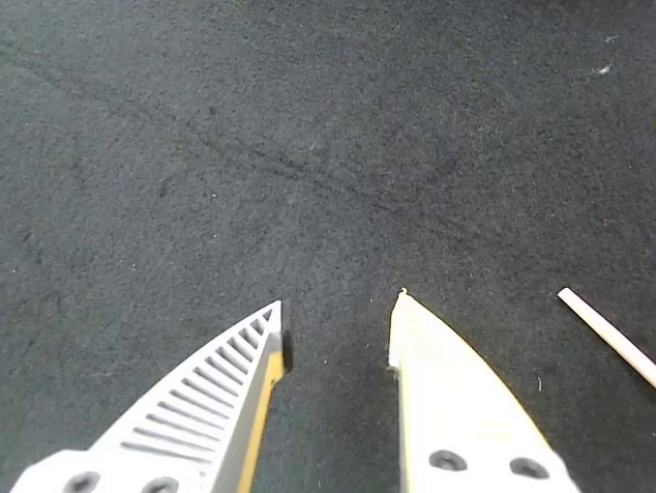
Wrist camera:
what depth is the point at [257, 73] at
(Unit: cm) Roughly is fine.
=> 24 centimeters
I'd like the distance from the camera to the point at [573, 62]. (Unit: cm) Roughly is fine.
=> 25 centimeters
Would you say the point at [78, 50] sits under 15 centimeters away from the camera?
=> no
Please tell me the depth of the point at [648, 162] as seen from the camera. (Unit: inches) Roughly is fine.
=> 9 inches
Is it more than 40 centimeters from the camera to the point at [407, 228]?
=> no
